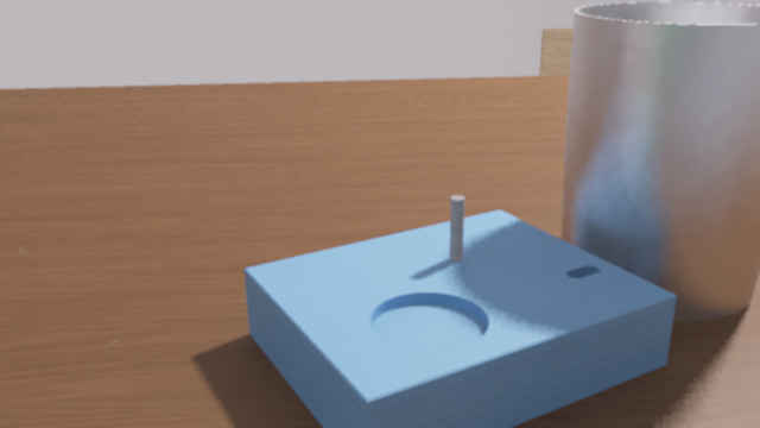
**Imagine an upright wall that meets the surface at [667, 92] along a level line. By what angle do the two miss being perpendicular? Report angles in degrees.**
90

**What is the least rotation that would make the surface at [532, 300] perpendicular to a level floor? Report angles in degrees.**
90

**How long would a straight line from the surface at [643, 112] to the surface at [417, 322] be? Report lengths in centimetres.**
11

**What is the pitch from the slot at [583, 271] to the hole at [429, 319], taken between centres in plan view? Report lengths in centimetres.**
6

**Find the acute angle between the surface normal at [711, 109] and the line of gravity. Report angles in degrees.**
90

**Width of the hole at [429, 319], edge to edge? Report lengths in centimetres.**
4

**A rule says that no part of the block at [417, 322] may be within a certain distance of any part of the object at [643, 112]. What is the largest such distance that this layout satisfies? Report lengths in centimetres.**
1

